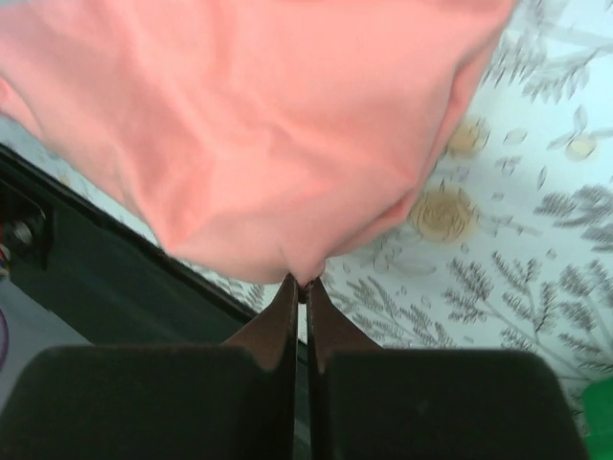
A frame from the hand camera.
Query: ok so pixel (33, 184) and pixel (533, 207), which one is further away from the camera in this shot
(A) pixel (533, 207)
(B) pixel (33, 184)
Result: B
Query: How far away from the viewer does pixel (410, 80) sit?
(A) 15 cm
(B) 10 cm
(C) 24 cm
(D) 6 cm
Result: A
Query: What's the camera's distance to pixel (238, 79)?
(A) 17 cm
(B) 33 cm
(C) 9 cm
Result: A
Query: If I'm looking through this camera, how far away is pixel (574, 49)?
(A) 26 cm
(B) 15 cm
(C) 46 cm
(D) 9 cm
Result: B
